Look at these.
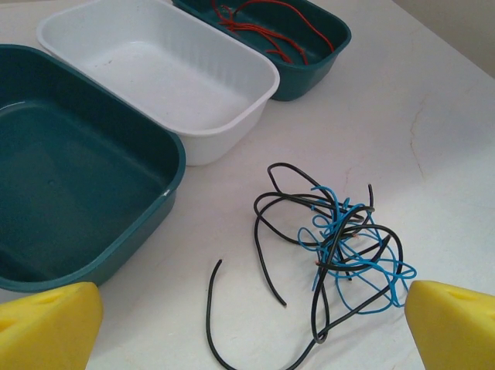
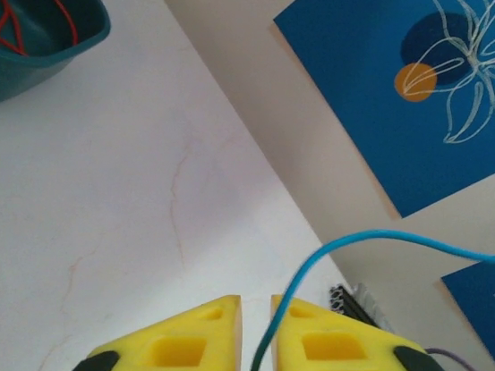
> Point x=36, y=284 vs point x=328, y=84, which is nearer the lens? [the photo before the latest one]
point x=36, y=284
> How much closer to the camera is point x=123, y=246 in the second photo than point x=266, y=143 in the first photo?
8.9 cm
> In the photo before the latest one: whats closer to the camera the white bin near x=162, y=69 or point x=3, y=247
point x=3, y=247
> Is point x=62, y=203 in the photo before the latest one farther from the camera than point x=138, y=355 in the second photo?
yes
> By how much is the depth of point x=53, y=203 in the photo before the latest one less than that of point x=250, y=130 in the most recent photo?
39.5 cm
